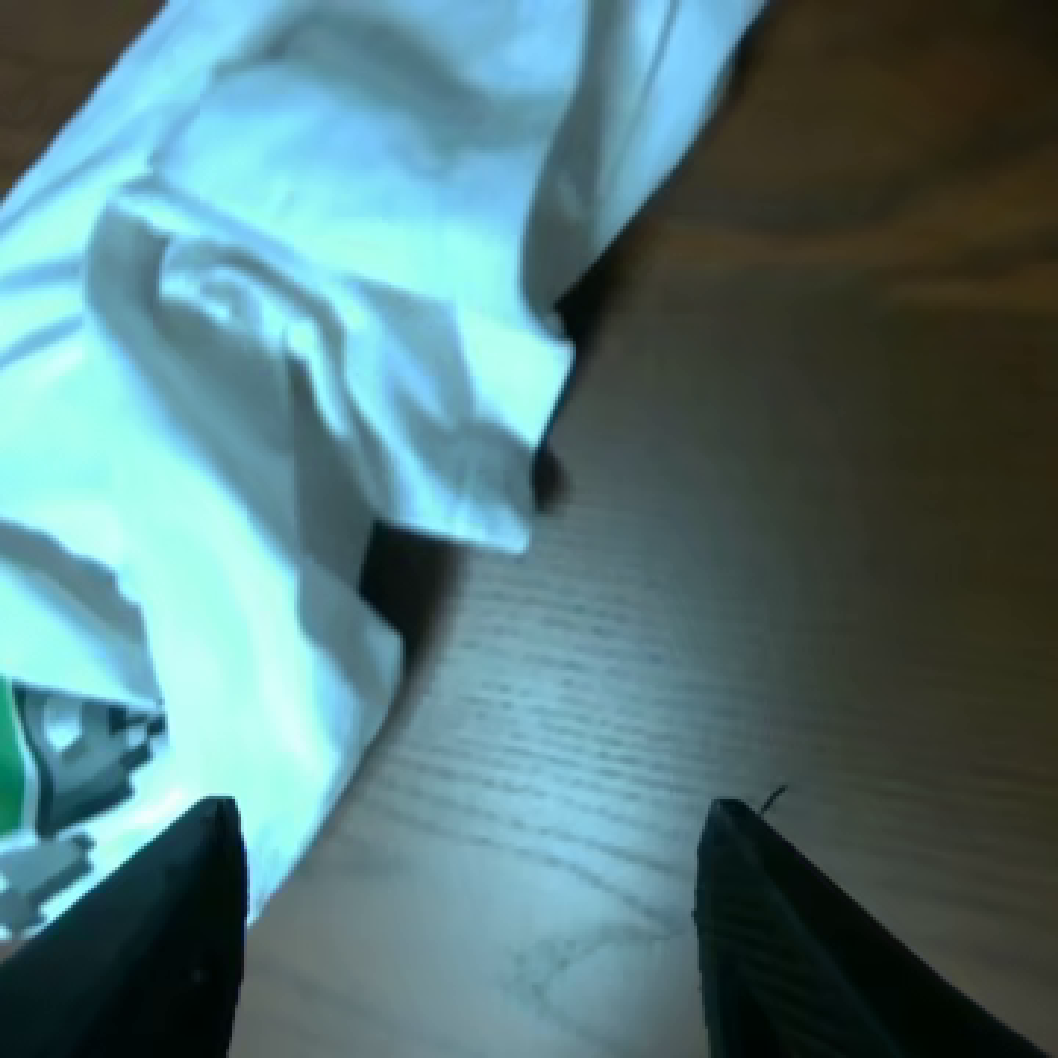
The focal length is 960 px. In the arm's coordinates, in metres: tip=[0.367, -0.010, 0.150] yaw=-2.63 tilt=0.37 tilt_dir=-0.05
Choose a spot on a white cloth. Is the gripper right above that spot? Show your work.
White cloth: at (7, 586)
Spot straight below the gripper: (673, 522)
Gap right in the image ≈ -0.194 m
Gap up in the image ≈ -0.030 m
Image right, in the arm's axes = (cos(yaw), sin(yaw)) = (cos(-2.63), sin(-2.63)) = (-0.872, -0.490)
Image up, in the arm's axes = (-sin(yaw), cos(yaw)) = (0.490, -0.872)
Move = gap right × image right + gap up × image up = -0.194 × (-0.872, -0.490) + (-0.030) × (0.490, -0.872) = (0.154, 0.121) m
Target = tip + move = (0.367, -0.010) + (0.154, 0.121) = (0.521, 0.111) m
Length of the move = √(0.154² + 0.121²) = 0.196 m
Lined up (within 0.02 m)? 0.196 ≥ 0.02, so no
